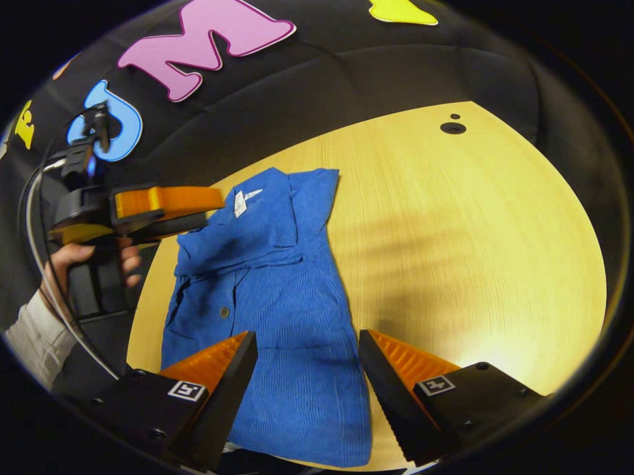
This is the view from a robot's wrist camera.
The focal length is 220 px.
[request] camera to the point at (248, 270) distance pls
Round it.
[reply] The camera is 13 inches from the point at (248, 270).
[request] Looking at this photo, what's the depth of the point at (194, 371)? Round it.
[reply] Depth: 3 inches.
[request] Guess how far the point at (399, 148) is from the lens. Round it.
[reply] Roughly 14 inches from the viewpoint.
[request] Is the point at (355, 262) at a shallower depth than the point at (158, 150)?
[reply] Yes
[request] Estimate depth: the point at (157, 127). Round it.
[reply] About 16 inches.
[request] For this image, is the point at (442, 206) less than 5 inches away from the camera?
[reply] No
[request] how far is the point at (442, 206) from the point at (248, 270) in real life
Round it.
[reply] That's roughly 12 inches.
